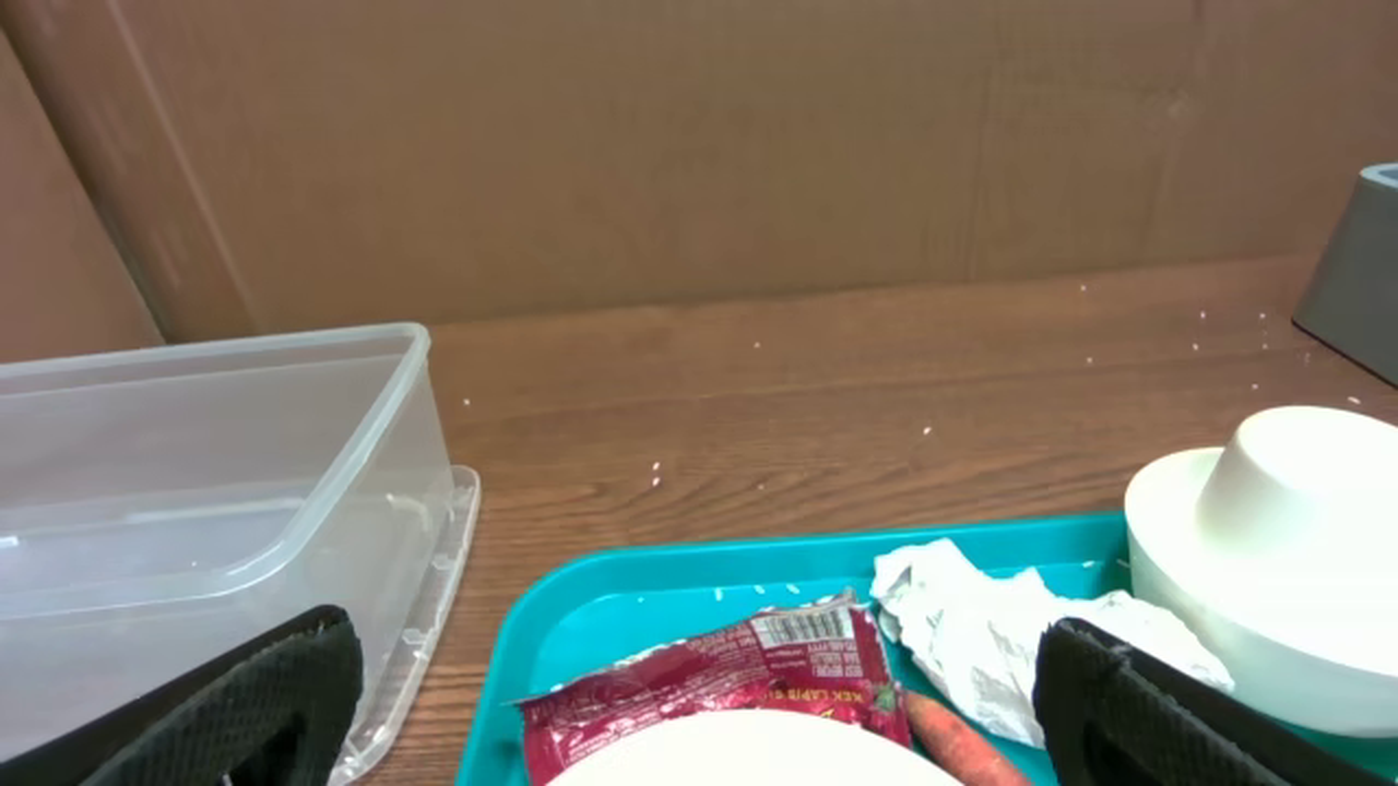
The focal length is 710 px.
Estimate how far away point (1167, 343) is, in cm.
48.0
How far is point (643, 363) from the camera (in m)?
0.528
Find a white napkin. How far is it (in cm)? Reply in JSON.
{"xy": [968, 618], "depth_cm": 25.6}
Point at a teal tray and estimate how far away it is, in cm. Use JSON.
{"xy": [628, 599], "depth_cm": 32.4}
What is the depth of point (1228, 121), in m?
0.536
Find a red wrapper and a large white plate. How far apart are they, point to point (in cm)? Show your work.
Red wrapper: at (798, 662), depth: about 24.9 cm
Large white plate: at (739, 745), depth: about 22.7 cm
Offset across the image: about 2.9 cm
Depth offset = 24.9 - 22.7 = 2.2 cm
Total distance = sqrt(offset across the image^2 + depth offset^2) = sqrt(2.9^2 + 2.2^2) = 3.6 cm
